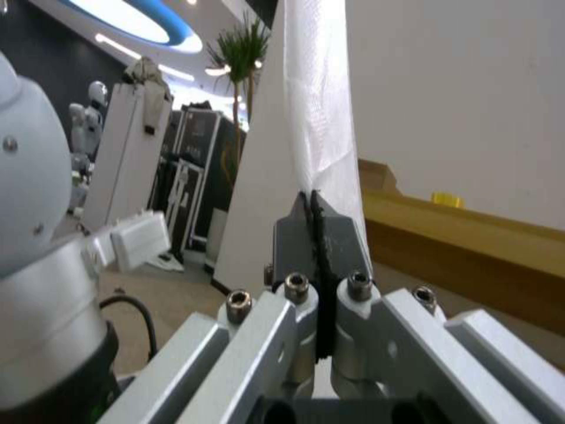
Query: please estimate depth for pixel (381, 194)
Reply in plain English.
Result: It's 4.0 feet away.
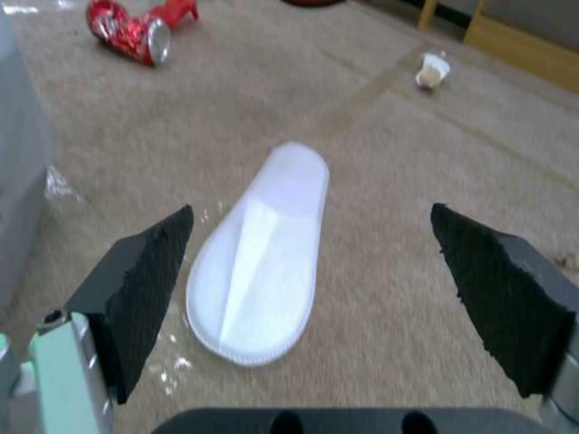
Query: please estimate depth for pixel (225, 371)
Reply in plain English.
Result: It's 0.7 feet away.
